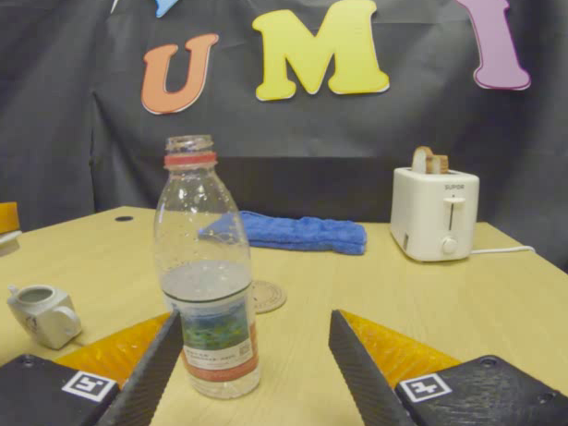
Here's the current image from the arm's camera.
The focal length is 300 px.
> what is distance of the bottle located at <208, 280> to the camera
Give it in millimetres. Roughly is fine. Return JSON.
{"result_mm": 159}
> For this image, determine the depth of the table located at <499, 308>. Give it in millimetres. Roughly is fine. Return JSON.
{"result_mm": 289}
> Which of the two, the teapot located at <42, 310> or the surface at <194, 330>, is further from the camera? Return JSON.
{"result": "teapot located at <42, 310>"}
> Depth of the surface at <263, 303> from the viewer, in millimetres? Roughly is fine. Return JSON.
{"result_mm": 374}
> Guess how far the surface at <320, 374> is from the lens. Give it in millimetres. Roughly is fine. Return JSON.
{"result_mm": 231}
